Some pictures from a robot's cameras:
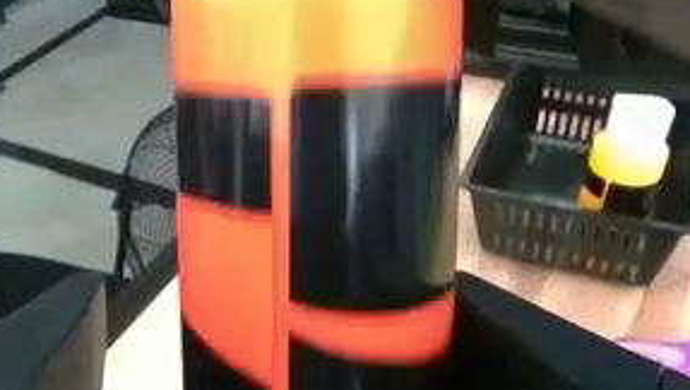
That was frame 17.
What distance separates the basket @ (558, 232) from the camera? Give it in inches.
16.9 in

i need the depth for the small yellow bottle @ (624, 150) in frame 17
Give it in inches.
15.9 in

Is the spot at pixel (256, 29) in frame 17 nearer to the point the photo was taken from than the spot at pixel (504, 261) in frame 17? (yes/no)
yes

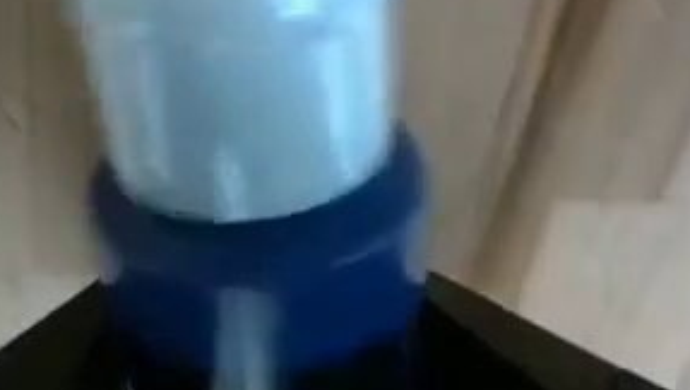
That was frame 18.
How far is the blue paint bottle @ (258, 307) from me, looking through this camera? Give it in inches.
2.9 in

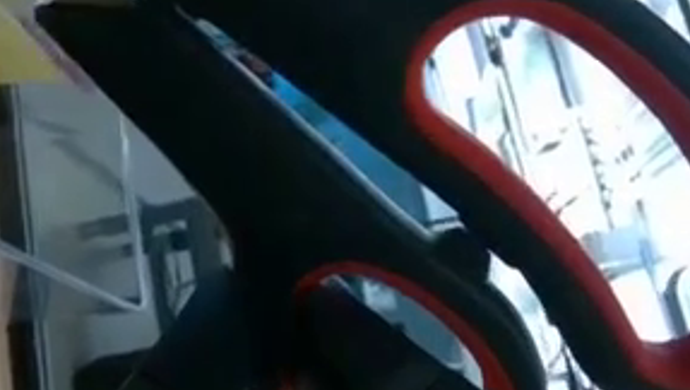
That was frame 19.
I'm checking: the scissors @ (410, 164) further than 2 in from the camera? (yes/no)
yes

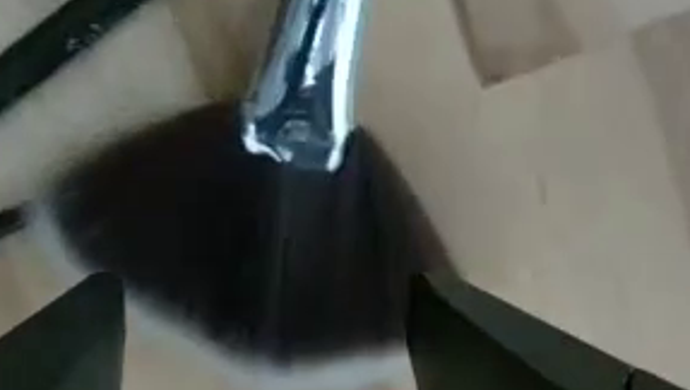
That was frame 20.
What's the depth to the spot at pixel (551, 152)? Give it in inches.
5.6 in

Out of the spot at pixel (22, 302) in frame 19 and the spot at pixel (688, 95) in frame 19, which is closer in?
the spot at pixel (688, 95) in frame 19

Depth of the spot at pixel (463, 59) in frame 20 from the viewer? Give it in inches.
5.4 in

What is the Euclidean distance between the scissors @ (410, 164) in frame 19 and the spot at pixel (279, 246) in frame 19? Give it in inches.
0.7 in

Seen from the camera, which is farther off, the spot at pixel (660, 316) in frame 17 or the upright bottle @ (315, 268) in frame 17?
the spot at pixel (660, 316) in frame 17

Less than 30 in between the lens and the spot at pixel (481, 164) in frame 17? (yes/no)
yes

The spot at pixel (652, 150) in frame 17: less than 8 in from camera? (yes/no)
no

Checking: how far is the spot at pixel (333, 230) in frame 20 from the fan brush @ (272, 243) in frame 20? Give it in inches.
0.4 in

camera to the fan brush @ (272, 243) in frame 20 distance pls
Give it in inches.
5.2 in

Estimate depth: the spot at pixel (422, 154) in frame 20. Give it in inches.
5.5 in

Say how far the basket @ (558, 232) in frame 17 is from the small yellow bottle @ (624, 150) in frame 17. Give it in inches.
2.1 in

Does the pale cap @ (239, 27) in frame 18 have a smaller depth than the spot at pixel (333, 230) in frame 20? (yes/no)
yes

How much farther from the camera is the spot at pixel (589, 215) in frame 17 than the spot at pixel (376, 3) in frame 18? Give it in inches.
13.5 in

